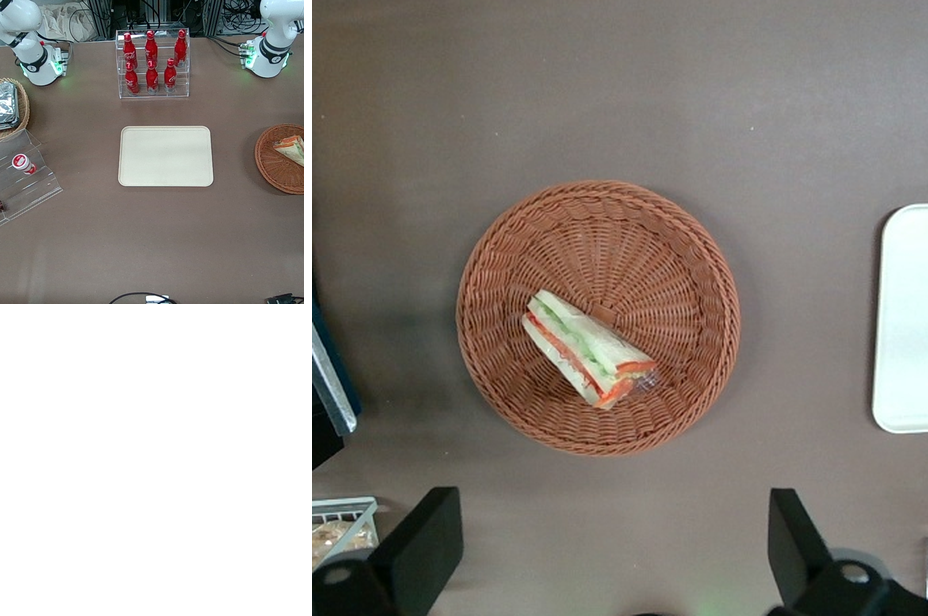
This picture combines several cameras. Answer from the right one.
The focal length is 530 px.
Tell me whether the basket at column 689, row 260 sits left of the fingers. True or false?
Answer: false
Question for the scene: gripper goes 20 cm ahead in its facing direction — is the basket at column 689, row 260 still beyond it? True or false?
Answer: true
